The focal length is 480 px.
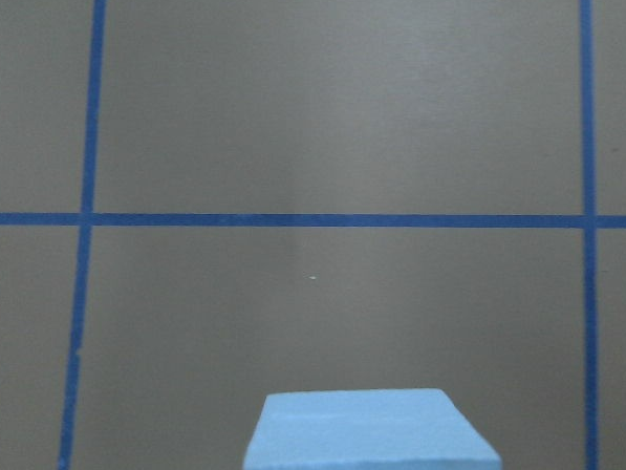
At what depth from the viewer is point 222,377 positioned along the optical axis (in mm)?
367

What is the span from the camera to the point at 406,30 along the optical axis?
391mm

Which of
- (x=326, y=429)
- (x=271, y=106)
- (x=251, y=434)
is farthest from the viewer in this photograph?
(x=271, y=106)

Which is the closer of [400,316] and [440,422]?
[440,422]

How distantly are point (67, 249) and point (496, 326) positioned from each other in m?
0.336

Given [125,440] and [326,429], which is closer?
[326,429]

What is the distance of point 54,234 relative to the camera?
381 millimetres

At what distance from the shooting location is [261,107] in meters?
0.387

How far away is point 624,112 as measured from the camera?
0.381 meters

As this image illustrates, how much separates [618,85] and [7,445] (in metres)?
0.551

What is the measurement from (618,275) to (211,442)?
33.5cm

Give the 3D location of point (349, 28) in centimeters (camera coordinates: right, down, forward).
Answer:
(3.0, -16.7, 39.3)

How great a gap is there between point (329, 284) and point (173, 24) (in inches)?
9.70

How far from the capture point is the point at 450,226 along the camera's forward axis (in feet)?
1.231

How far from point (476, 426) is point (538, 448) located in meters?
0.049

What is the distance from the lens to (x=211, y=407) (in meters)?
0.365

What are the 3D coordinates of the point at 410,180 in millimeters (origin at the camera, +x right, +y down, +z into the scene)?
(77, -42, 379)

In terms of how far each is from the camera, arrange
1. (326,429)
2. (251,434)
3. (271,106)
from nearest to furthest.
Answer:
1. (326,429)
2. (251,434)
3. (271,106)

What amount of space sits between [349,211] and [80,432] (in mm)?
264

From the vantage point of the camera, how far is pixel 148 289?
375 mm

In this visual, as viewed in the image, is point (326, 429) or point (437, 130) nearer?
point (326, 429)

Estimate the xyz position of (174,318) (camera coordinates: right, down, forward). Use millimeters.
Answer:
(-106, 64, 372)

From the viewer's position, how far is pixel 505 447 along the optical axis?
35.8cm
